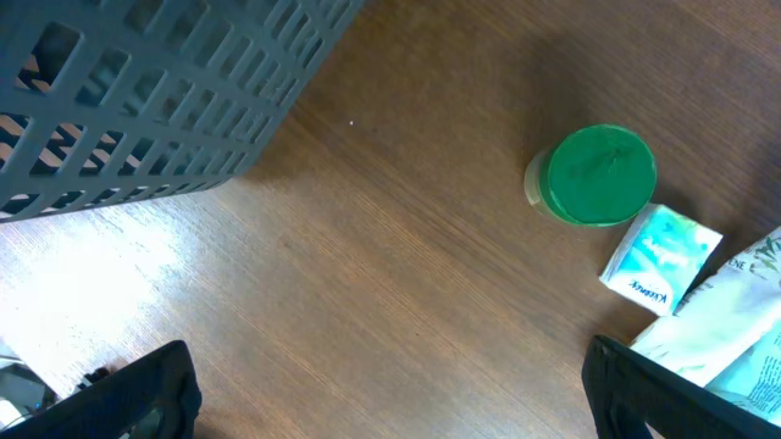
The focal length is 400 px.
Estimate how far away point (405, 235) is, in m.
0.357
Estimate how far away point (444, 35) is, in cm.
34.6
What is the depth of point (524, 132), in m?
0.339
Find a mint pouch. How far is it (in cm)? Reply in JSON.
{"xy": [668, 243], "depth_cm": 29.6}
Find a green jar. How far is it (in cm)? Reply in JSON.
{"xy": [590, 178], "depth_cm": 25.2}
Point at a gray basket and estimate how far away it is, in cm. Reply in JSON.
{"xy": [153, 84], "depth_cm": 18.9}
